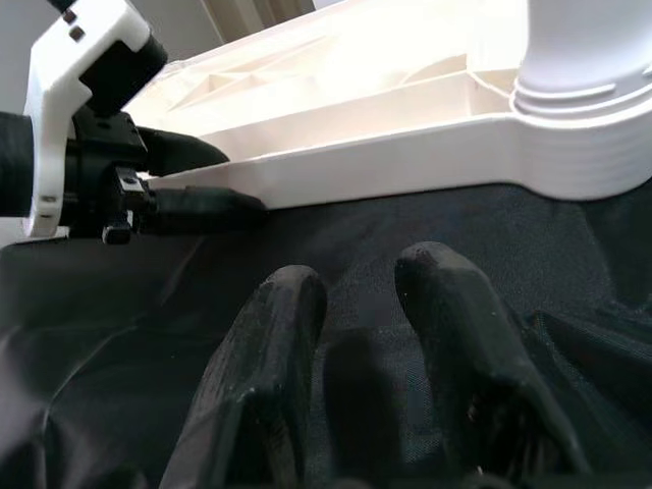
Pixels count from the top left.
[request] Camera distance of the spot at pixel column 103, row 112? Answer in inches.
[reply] 6.6 inches
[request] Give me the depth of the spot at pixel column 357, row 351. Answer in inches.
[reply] 5.5 inches
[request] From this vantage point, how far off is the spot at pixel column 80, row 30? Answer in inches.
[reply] 5.8 inches
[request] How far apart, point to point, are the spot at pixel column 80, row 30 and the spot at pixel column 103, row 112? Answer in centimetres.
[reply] 3.1 centimetres
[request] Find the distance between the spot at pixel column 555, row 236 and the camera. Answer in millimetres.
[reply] 150 millimetres
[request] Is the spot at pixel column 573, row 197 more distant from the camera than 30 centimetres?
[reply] no
